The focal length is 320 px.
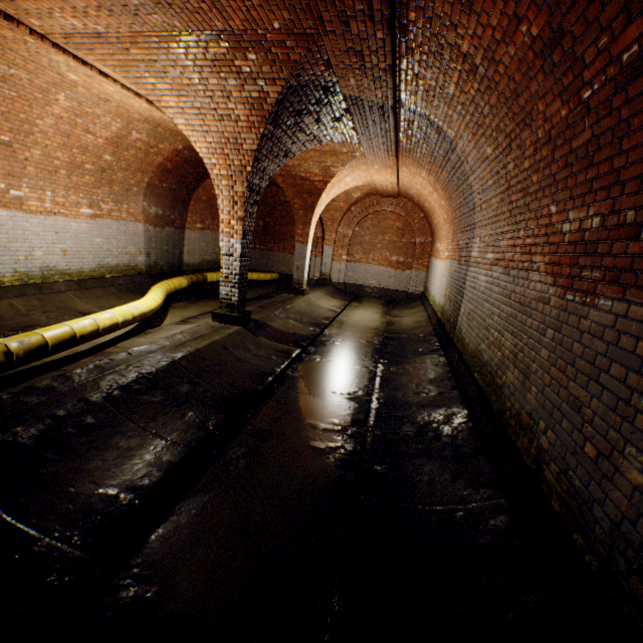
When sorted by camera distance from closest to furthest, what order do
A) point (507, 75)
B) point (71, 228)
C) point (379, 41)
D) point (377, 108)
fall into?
point (507, 75), point (379, 41), point (377, 108), point (71, 228)

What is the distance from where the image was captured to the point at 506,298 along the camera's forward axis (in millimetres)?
4031

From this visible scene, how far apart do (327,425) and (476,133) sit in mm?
4605

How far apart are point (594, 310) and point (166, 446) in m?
3.99

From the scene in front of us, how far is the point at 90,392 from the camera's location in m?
3.64

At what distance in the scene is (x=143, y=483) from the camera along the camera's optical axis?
2.90 meters

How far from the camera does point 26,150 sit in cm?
676

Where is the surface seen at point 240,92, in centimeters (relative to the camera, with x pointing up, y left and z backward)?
(354, 125, -498)

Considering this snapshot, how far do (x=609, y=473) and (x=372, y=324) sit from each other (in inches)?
347

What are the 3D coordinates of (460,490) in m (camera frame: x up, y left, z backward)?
(-1.59, -1.31, -3.03)

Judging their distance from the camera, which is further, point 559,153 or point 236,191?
point 236,191

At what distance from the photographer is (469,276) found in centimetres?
622

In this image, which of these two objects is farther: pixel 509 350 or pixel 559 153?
pixel 509 350

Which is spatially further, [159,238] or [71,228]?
[159,238]

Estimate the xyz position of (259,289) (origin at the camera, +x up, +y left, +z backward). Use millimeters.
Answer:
(1453, 2836, -14758)

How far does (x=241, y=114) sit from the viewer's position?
529 cm

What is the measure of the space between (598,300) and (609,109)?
50.2 inches

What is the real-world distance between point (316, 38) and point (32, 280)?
801cm

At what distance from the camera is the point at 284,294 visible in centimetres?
1140

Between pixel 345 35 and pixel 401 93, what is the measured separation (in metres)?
1.75

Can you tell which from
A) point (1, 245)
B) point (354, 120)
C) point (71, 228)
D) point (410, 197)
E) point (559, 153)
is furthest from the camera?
point (410, 197)

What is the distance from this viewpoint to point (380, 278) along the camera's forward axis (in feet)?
52.6

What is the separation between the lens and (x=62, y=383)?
377cm
